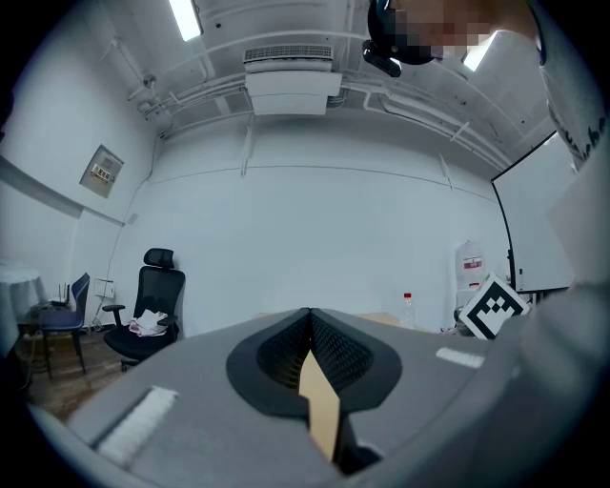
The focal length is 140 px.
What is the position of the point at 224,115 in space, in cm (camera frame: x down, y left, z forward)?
(-164.3, 108.0, 138.0)

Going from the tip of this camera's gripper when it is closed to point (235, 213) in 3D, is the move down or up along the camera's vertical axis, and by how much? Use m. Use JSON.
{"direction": "up", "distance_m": 0.289}

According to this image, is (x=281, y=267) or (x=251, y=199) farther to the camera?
(x=251, y=199)

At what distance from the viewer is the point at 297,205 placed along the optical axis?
1.230 meters

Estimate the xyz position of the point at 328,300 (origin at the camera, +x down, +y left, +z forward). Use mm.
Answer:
(466, -168, 1046)

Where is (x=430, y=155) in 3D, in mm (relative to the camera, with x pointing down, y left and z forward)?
(-1174, -1721, 1449)

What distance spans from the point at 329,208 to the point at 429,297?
1256mm

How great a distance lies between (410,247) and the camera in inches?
45.19

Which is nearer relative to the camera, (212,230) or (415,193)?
(212,230)

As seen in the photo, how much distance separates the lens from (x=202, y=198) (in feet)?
4.093

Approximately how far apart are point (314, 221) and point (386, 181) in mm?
889

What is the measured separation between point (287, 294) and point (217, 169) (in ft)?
4.855

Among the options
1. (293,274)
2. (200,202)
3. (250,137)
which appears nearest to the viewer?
(293,274)

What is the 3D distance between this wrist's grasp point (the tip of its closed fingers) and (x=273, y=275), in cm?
103.9

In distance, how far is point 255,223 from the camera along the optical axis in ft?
3.896

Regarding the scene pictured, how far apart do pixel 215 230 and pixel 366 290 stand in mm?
1392

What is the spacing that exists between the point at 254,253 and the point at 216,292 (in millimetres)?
471

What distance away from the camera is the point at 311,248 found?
3.744ft

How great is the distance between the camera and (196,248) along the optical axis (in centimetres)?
113.0

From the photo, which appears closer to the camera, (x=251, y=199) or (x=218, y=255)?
(x=218, y=255)

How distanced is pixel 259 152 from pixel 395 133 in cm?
179.5

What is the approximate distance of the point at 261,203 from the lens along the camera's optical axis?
1232 millimetres

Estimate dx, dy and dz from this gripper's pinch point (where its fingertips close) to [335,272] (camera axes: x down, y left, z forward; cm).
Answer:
(19.9, -22.4, 98.9)

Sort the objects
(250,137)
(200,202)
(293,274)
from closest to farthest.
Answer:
(293,274)
(200,202)
(250,137)

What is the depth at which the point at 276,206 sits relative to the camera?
1.225 meters

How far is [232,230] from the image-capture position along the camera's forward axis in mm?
1172

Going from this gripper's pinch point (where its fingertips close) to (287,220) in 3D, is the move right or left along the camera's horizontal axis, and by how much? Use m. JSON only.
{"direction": "left", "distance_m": 0.169}
